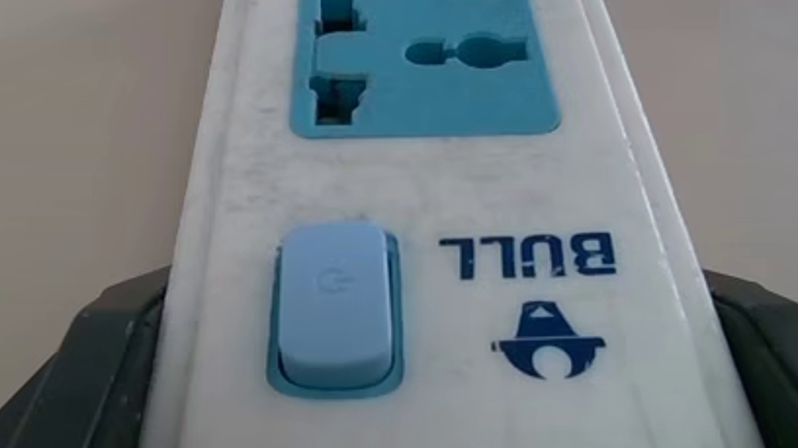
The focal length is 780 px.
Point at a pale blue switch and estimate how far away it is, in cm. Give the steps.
Position in the image: (335, 312)
Edge pixels: (274, 306), (394, 306)
Apparent size = 394 - 274 = 120 px
Actual size ≈ 1.1 cm
Depth = focal length · actual size / apparent size = 780 · 1.1 / 120 = 7.2 cm
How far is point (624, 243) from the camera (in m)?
0.078
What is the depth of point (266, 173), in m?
0.086
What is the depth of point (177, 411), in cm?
6.9
